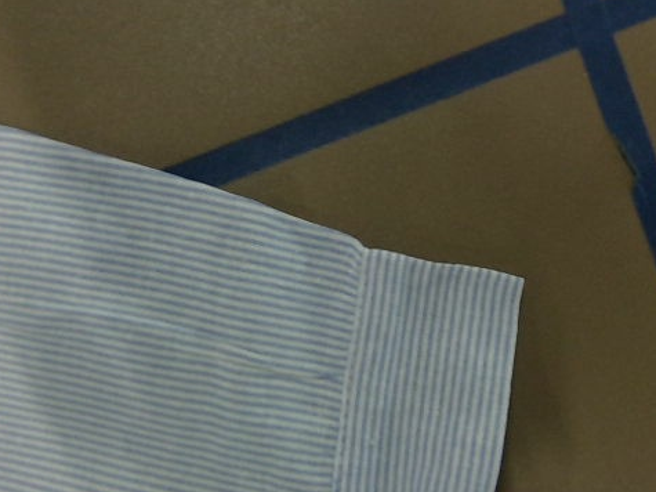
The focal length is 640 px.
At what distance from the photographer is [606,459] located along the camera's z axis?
0.18 meters

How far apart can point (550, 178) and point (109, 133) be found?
0.12m

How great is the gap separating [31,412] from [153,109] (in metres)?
0.09

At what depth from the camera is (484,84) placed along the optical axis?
17.9cm

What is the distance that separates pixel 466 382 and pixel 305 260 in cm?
5.5

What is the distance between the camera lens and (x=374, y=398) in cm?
17.2

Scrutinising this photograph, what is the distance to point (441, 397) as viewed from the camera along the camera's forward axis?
0.562 ft

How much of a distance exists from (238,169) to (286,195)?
1.6cm

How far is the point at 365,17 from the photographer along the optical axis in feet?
0.59

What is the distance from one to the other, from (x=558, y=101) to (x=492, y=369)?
0.08 metres

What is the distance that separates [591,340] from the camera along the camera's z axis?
0.18m

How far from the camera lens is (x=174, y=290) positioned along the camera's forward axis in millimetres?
177

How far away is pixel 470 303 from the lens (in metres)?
0.17

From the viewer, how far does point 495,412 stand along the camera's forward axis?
170 mm

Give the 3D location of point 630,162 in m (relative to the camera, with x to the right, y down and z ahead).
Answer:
(0.084, -0.023, 0.176)

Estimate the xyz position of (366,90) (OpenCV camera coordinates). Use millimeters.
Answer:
(11, -43, 180)

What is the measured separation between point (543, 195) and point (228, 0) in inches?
4.09

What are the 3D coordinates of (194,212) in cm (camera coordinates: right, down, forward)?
(-3.7, -0.9, 17.7)
